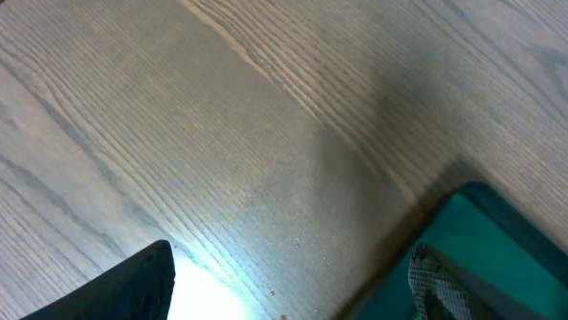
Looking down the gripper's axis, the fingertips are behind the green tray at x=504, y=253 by 6.4in.
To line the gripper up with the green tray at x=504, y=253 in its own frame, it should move 8.5in to the right and 6.3in down.
